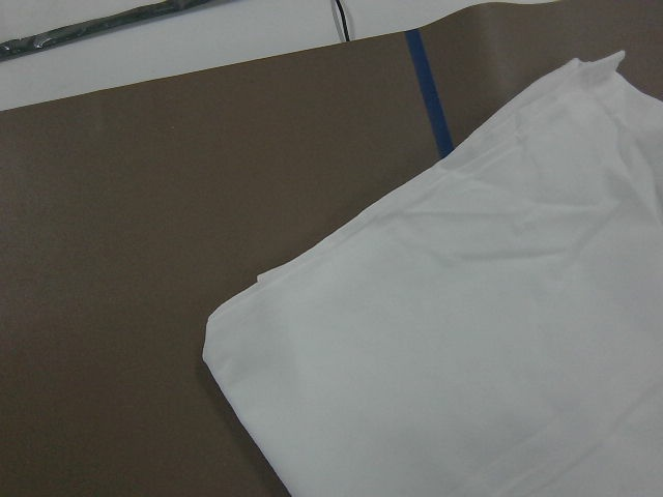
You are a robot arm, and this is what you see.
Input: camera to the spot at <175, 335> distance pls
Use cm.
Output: about 29.7 centimetres
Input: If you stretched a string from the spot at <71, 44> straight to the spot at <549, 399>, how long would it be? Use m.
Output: about 0.547 metres
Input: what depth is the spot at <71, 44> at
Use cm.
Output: about 50.2 centimetres
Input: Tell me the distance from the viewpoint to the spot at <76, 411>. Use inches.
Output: about 11.3 inches
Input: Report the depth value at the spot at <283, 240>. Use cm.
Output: about 31.0 centimetres
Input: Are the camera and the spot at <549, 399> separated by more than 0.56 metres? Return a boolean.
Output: false
